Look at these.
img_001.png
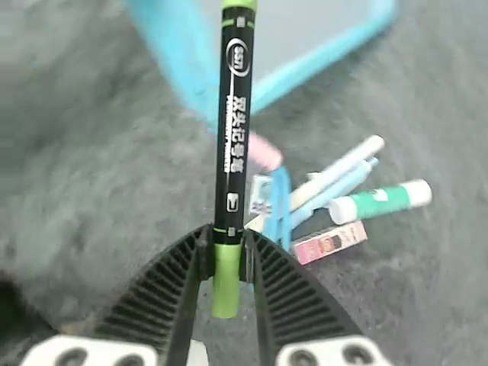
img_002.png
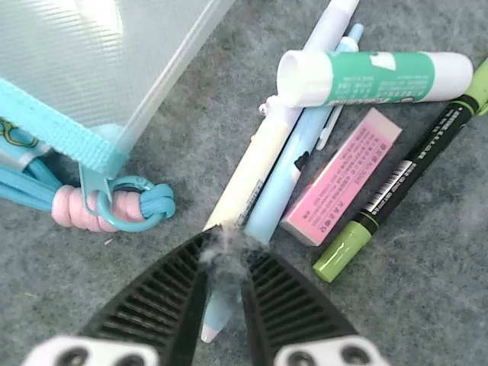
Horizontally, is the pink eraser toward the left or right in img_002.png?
right

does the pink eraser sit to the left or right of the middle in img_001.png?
right

